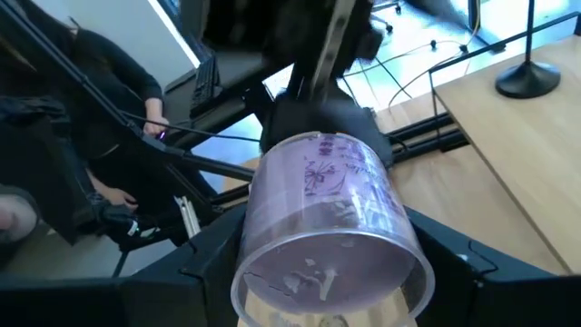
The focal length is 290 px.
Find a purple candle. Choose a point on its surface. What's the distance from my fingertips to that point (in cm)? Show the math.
Where the fingertips would meet: pixel (324, 213), depth ≈ 10.9 cm
Purple candle: pixel (331, 254), depth ≈ 8.0 cm
Forward = object depth − fingertip depth = 8.0 − 10.9 = -2.9 cm
Right of the fingertips ≈ -0.1 cm
Down from the fingertips ≈ 0.6 cm
Total distance = √(forward² + right² + down²) = √((-2.9)² + (-0.1)² + 0.6²) = 3.0 cm
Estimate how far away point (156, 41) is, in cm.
304.0
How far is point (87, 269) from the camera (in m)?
2.261
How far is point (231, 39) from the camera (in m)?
0.166
